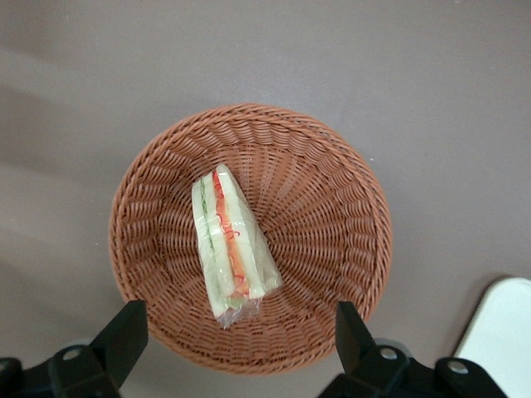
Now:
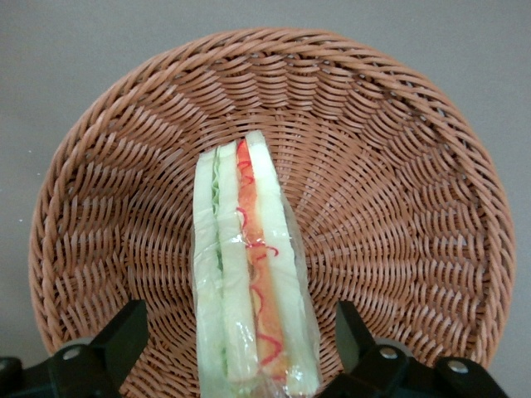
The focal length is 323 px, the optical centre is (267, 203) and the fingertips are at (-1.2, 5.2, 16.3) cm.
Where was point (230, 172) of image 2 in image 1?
[210, 193]
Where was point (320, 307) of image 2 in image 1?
[287, 260]
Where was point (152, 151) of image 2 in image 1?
[173, 173]
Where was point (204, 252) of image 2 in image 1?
[203, 240]
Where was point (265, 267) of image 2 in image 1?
[233, 242]
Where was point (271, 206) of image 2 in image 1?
[233, 209]
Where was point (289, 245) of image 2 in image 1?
[244, 228]
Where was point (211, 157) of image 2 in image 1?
[199, 185]
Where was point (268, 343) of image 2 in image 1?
[238, 278]
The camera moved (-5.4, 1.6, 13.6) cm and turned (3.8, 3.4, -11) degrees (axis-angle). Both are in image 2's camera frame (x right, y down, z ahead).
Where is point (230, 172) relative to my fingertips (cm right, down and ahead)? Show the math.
Match in image 1: (210, 193)
Lens distortion: small
With the camera's turn undone = (210, 193) rotated by (-3.8, -3.4, 11) degrees = (191, 202)
Disparity in x = 191 − 230 = -39 px
Pixels from centre = 191 − 267 = -76 px
Depth = (focal length × move right − pixels from centre × move ahead) / disparity = (323 × (-5.4) − (-76) × 13.6) / (-39) = (-1744.2 − (-1033.6)) / (-39) = -710.6 / (-39) = 18.2 cm
Right of the camera = (x − centre x) × depth / focal length = (230 − 267) × 18.2 / 323 = -2.1 cm
Down from the camera = (y − centre y) × depth / focal length = (172 − 203) × 18.2 / 323 = -1.7 cm
From the fingertips = (right, down, depth) − fingertips = (-2.1, -1.7, 18.2) − (-1.2, 5.2, 16.3) = (-0.9, -6.9, 1.9) cm
Would the fingertips close on that exact spot? no
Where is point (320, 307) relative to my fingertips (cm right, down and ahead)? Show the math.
Match in image 1: (287, 260)
Lens distortion: small
With the camera's turn undone = (287, 260) rotated by (-3.8, -3.4, 11) degrees = (255, 283)
Disparity in x = 255 − 320 = -65 px
Pixels from centre = 255 − 267 = -12 px
Depth = (focal length × move right − pixels from centre × move ahead) / disparity = (323 × (-5.4) − (-12) × 13.6) / (-65) = (-1744.2 − (-163.2)) / (-65) = -1581 / (-65) = 24.3 cm
Right of the camera = (x − centre x) × depth / focal length = (320 − 267) × 24.3 / 323 = 4.0 cm
Down from the camera = (y − centre y) × depth / focal length = (307 − 203) × 24.3 / 323 = 7.8 cm
From the fingertips = (right, down, depth) − fingertips = (4.0, 7.8, 24.3) − (-1.2, 5.2, 16.3) = (5.2, 2.6, 8.0) cm
Would the fingertips close on that exact spot? no
